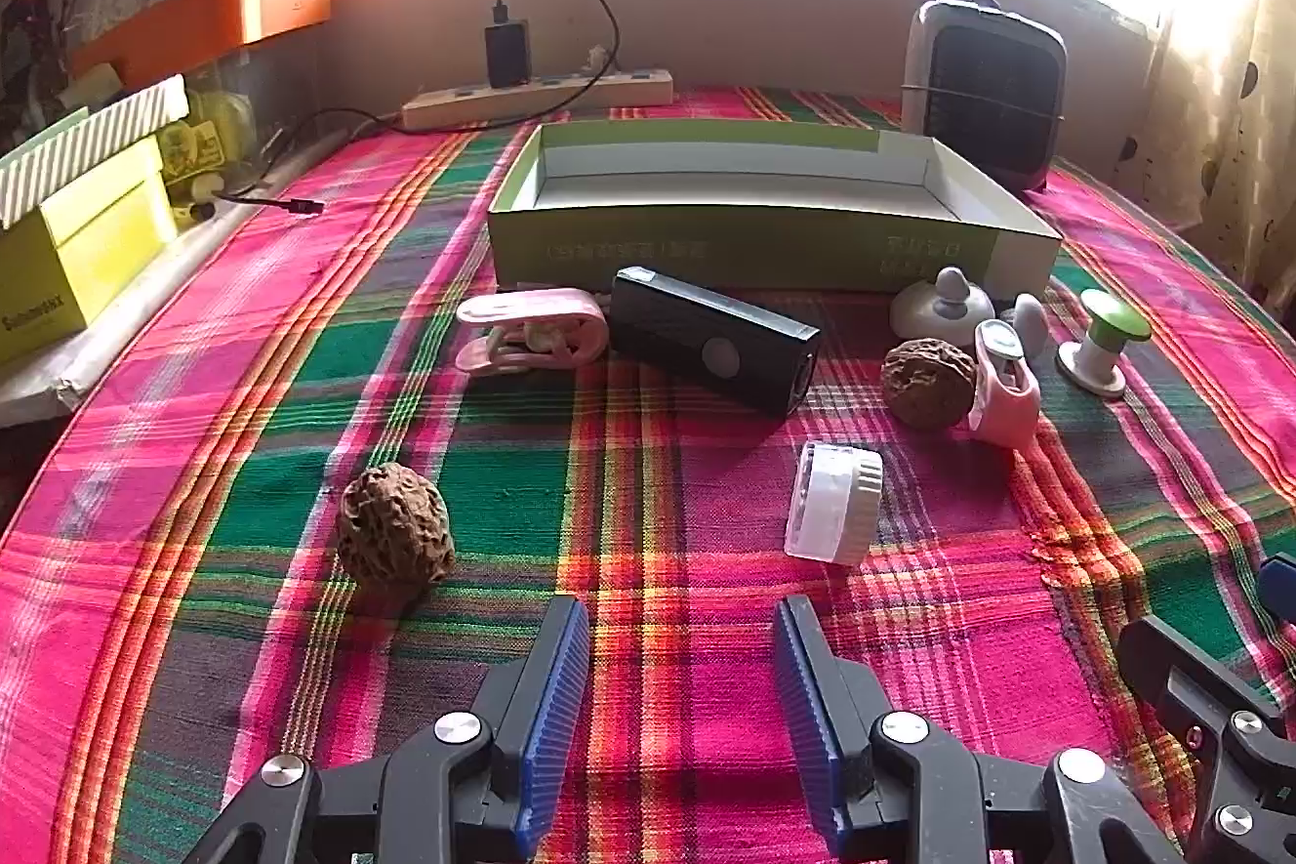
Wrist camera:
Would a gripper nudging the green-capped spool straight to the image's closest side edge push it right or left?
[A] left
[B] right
B
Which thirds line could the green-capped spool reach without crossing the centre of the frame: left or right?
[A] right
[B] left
A
